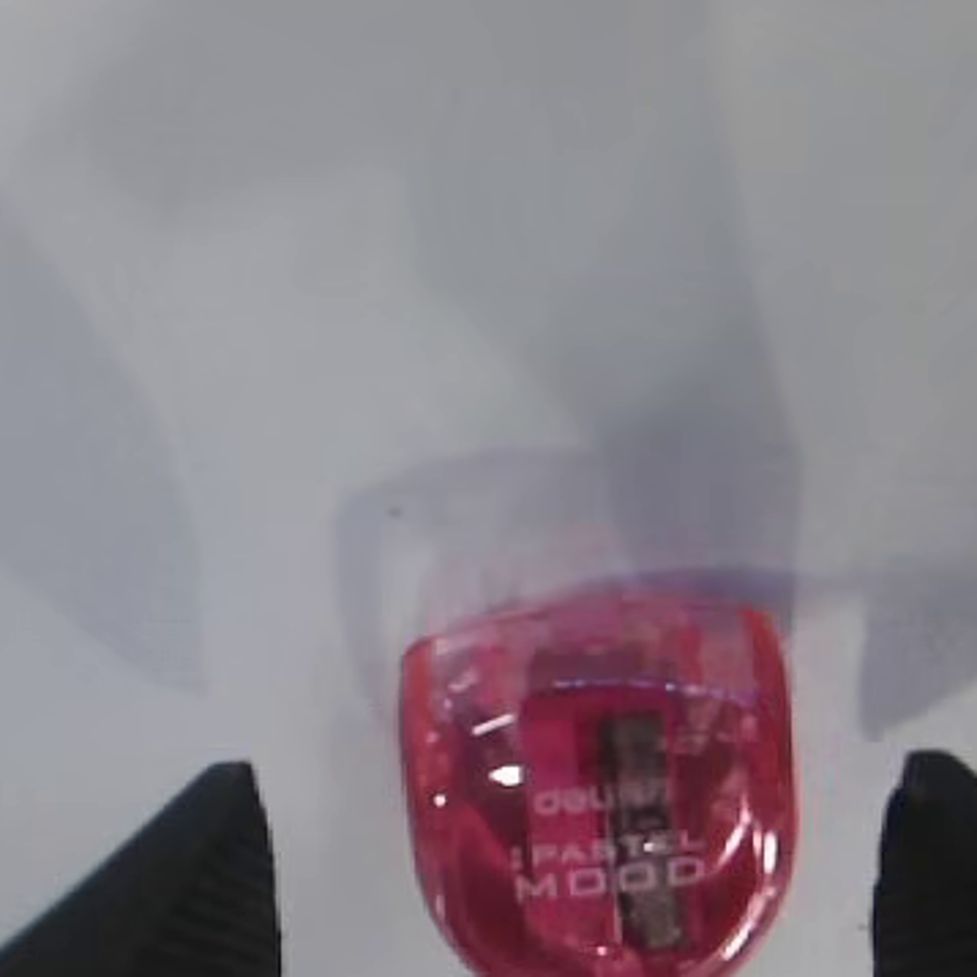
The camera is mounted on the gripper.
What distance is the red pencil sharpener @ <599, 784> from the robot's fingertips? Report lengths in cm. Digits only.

0.3

